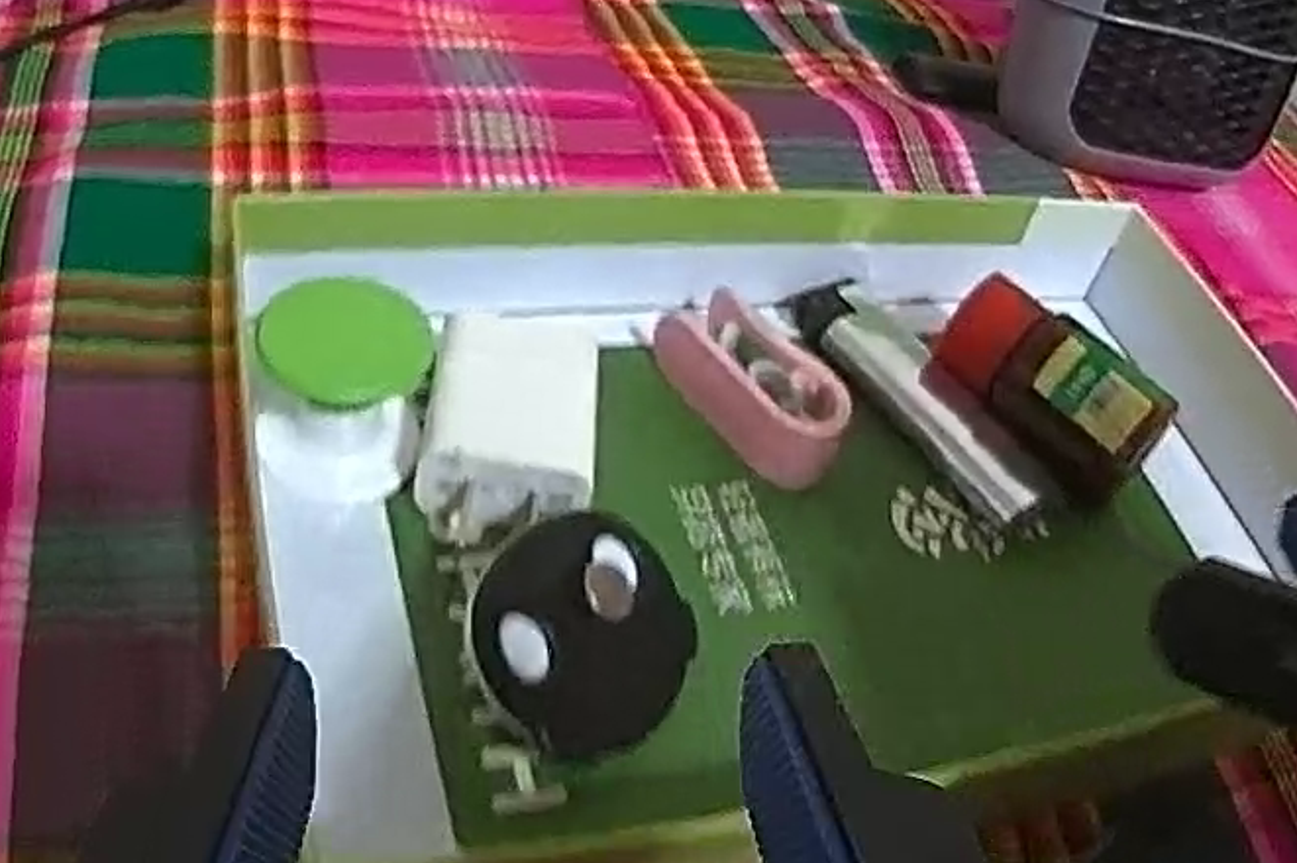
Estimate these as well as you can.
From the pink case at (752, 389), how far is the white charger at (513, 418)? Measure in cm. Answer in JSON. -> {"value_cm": 5.3}
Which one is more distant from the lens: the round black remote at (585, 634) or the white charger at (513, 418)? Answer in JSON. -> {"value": "white charger"}
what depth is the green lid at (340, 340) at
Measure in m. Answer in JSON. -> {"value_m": 0.220}
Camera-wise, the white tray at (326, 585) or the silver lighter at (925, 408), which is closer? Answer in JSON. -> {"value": "white tray"}
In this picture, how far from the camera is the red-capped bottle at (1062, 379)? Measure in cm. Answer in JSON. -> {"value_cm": 25.1}
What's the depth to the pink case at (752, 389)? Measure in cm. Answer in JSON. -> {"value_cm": 24.6}
